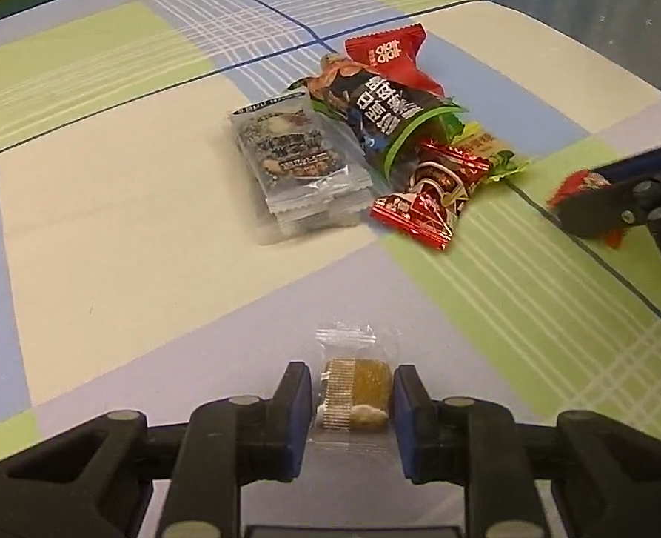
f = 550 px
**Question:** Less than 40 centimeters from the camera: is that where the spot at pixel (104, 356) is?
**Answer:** yes

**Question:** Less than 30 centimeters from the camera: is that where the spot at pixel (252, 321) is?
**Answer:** yes

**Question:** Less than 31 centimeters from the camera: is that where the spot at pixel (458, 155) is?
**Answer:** yes

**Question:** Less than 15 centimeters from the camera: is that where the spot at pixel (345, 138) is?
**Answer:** no

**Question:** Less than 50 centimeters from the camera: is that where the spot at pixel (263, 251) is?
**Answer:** yes

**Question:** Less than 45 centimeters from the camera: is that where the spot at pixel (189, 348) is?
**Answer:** yes

